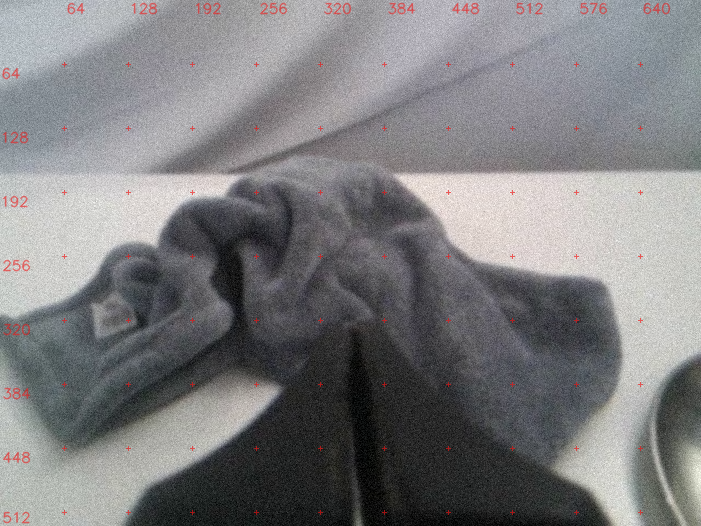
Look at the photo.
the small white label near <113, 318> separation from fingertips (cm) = 36
